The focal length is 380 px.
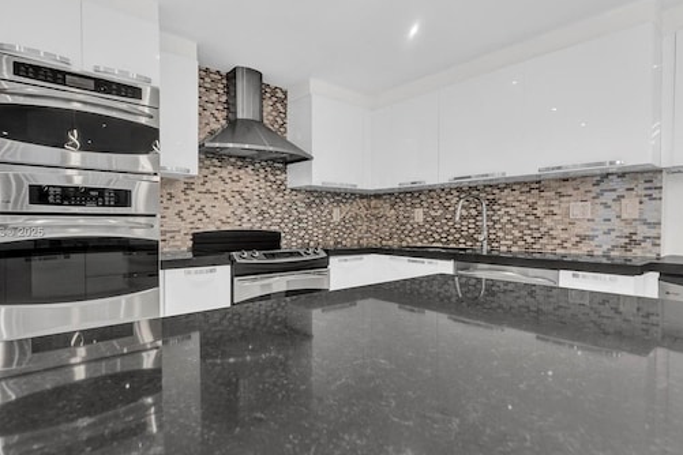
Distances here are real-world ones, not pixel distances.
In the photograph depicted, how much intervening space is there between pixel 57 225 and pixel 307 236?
2.31 meters

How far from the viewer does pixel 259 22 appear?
2.52 m

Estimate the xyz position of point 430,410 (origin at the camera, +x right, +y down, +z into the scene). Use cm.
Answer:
(10, 20, 43)

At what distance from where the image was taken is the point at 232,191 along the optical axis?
3304 millimetres

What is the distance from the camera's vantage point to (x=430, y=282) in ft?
4.40

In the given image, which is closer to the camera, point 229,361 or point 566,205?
point 229,361

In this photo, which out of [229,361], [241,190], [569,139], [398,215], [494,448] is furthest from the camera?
[398,215]

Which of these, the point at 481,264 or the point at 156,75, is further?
the point at 481,264

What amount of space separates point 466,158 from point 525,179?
1.51 feet

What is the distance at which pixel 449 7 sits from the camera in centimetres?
246

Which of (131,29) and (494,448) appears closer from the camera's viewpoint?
(494,448)

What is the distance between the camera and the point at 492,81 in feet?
10.3

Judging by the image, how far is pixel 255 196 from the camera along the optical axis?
348 cm

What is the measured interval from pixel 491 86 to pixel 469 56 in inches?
12.1

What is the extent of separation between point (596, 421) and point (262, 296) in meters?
2.48

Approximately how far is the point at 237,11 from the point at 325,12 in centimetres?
55

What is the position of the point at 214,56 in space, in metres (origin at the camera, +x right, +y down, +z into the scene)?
(-1.01, -1.35, 2.97)

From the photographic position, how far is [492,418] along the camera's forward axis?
1.39ft

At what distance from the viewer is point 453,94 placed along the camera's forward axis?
336cm

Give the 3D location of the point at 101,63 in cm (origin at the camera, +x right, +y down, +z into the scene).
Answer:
(-134, -91, 202)

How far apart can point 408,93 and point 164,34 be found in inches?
86.0

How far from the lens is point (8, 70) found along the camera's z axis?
1.71 metres

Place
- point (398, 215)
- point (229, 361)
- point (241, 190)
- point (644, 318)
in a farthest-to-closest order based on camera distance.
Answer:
point (398, 215), point (241, 190), point (644, 318), point (229, 361)
